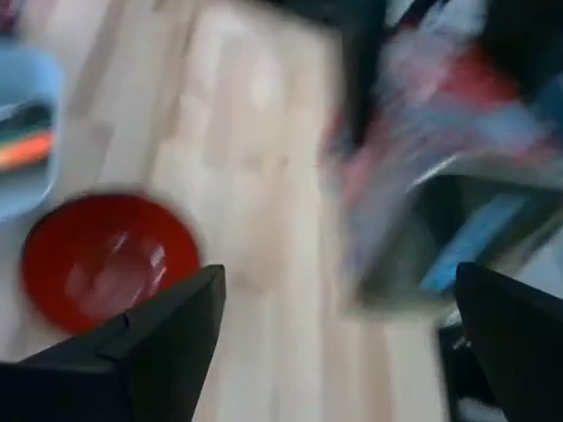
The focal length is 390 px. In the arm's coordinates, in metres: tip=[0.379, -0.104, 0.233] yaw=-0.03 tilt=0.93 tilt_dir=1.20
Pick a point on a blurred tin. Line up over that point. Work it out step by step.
Blurred tin: at (446, 172)
Spot straight below the gripper: (196, 371)
Gap right in the picture ≈ 0.008 m
Gap up in the picture ≈ 0.014 m
Picture right, in the arm's axes = (cos(yaw), sin(yaw)) = (cos(-0.03), sin(-0.03)) = (1.000, -0.030)
Picture up, in the arm's axes = (-sin(yaw), cos(yaw)) = (0.030, 1.000)
Move = gap right × picture right + gap up × picture up = 0.008 × (1.000, -0.030) + 0.014 × (0.030, 1.000) = (0.008, 0.014) m
New position = tip + move = (0.379, -0.104) + (0.008, 0.014) = (0.387, -0.090) m
Length of the move = √(0.008² + 0.014²) = 0.016 m
Already lined up (within 0.02 m)? 0.016 < 0.02, so yes
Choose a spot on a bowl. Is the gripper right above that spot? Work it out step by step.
Bowl: at (108, 262)
Spot straight below the gripper: (196, 371)
Gap right in the picture ≈ -0.079 m
Gap up in the picture ≈ 0.069 m
Picture right, in the arm's axes = (cos(yaw), sin(yaw)) = (cos(-0.03), sin(-0.03)) = (1.000, -0.030)
Picture up, in the arm's axes = (-sin(yaw), cos(yaw)) = (0.030, 1.000)
Move = gap right × picture right + gap up × picture up = -0.079 × (1.000, -0.030) + 0.069 × (0.030, 1.000) = (-0.077, 0.071) m
New position = tip + move = (0.379, -0.104) + (-0.077, 0.071) = (0.302, -0.033) m
Length of the move = √((-0.077)² + 0.071²) = 0.105 m
Lined up (within 0.02 m)? 0.105 ≥ 0.02, so no
